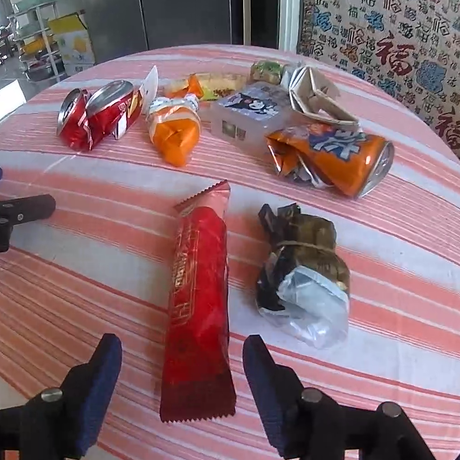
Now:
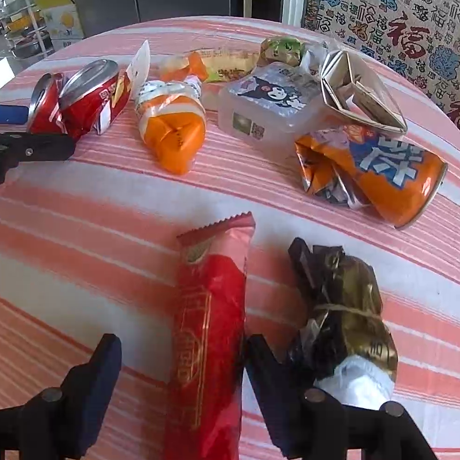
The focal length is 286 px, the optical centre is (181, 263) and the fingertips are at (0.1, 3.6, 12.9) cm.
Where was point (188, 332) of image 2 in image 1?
[182, 255]
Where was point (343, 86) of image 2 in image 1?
[312, 97]
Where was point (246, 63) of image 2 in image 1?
[235, 83]
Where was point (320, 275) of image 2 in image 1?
[279, 225]
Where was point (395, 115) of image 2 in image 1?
[349, 112]
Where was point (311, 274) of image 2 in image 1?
[272, 224]
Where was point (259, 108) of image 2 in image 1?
[240, 115]
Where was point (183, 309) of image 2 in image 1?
[178, 245]
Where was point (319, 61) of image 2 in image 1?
[291, 77]
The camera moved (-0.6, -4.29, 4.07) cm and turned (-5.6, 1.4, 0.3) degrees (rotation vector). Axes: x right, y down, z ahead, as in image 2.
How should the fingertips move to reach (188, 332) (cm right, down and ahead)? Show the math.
Same point in image 1: (182, 255)
Lens distortion: small
Corrected for the turn = (182, 255) rotated by (5.6, -1.4, -0.3) degrees = (175, 227)
Shift in y = 227 - 332 = -105 px
Pixels from centre = 227 - 263 = -36 px
Depth = (focal length * move down - pixels from centre * move ahead) / shift = (286 * (-4.29) - (-36) * 4.07) / (-105) = (-1226.94 - (-146.52)) / (-105) = -1080.42 / (-105) = 10.3 cm
Right of the camera = (x - centre x) * depth / focal length = (188 - 181) * 10.3 / 286 = 0.3 cm
Down from the camera = (y - centre y) * depth / focal length = (332 - 263) * 10.3 / 286 = 2.5 cm
From the fingertips = (right, down, depth) - fingertips = (0.3, 2.5, 10.3) - (0.1, 3.6, 12.9) = (0.2, -1.1, -2.6) cm
Between the fingers? maybe
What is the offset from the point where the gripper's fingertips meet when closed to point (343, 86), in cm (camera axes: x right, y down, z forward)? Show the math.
Same point in image 1: (312, 97)
Lens distortion: too large to triangulate
Estimated depth: about 13.6 cm
Right of the camera: about 10.4 cm
Down from the camera: about -11.5 cm
From the fingertips = (right, down, depth) - fingertips = (10.4, -11.5, 13.6) - (0.1, 3.6, 12.9) = (10.3, -15.1, 0.7) cm
Between the fingers? no
